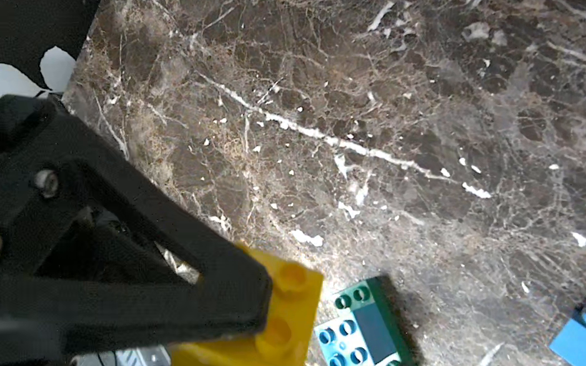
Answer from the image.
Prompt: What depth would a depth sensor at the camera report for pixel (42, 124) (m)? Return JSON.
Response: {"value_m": 0.113}

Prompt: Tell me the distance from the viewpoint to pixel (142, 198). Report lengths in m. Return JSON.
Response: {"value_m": 0.112}

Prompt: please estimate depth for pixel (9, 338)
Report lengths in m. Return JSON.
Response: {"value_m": 0.083}

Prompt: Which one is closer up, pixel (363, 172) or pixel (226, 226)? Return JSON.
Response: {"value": "pixel (363, 172)"}

